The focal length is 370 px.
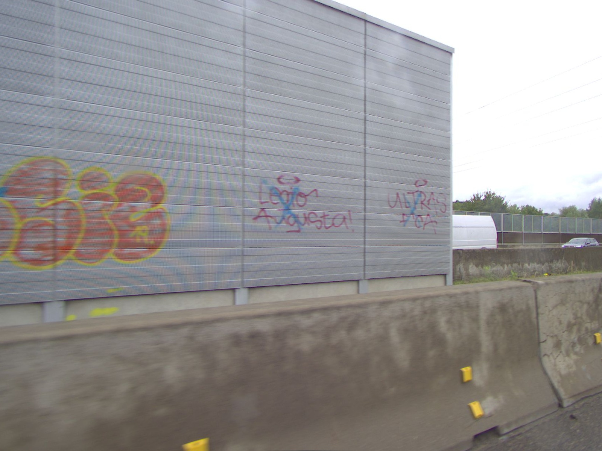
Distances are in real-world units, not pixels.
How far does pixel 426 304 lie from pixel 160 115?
3.54 metres

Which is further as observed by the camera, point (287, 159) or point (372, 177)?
point (372, 177)

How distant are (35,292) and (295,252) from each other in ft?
9.67

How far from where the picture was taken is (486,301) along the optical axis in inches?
115

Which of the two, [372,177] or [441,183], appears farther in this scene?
[441,183]

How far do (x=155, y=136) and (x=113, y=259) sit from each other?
140 cm

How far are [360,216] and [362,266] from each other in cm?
76

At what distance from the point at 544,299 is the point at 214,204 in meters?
3.68

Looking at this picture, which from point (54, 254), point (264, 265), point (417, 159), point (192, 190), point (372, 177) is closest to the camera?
point (54, 254)

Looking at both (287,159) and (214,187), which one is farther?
(287,159)

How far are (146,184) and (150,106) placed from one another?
838mm

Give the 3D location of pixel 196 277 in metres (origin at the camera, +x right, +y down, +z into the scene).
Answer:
(-1.27, 0.61, 4.56)

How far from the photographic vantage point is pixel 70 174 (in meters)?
3.94

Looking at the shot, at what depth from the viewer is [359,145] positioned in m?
5.72

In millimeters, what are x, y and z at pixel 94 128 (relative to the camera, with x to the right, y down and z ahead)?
(-2188, -991, 4004)

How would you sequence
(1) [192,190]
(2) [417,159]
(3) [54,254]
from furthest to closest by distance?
(2) [417,159], (1) [192,190], (3) [54,254]

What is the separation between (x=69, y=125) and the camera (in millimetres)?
3879

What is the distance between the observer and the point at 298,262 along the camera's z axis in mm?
5225

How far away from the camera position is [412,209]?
6288mm

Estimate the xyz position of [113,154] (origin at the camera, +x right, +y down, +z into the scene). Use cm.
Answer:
(-204, -75, 411)

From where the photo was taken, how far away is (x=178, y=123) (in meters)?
4.45

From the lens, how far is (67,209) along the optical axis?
3897 millimetres

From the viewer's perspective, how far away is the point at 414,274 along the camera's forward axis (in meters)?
6.37
